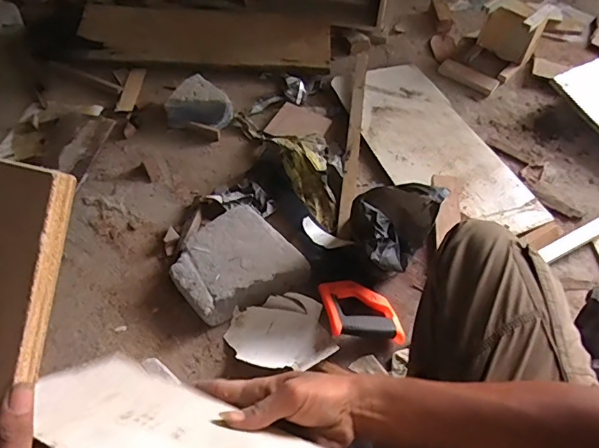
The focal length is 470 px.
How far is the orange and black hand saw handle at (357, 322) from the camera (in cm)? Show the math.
Endpoints: (318, 285), (405, 342)
Actual size ~ 17.6 cm
Size in pixels = sqrt((405 - 318)**2 + (342 - 285)**2) = 104 px
Depth = focal length * actual size / size in pixels = 470 * 17.6 / 104 = 79.5 cm
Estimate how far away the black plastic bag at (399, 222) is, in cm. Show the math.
Endpoints: (349, 219), (435, 219)
Actual size ~ 15.2 cm
Size in pixels = 435 - 349 = 86 px
Depth = focal length * actual size / size in pixels = 470 * 15.2 / 86 = 83.1 cm
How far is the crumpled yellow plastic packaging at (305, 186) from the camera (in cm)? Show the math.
Endpoints: (284, 136), (332, 232)
Actual size ~ 22.8 cm
Size in pixels = sqrt((332 - 284)**2 + (232 - 136)**2) = 107 px
Depth = focal length * actual size / size in pixels = 470 * 22.8 / 107 = 100.1 cm
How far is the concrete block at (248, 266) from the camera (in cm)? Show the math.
Endpoints: (185, 300), (285, 238)
Actual size ~ 21.5 cm
Size in pixels = sqrt((285 - 185)**2 + (300 - 238)**2) = 118 px
Depth = focal length * actual size / size in pixels = 470 * 21.5 / 118 = 85.6 cm
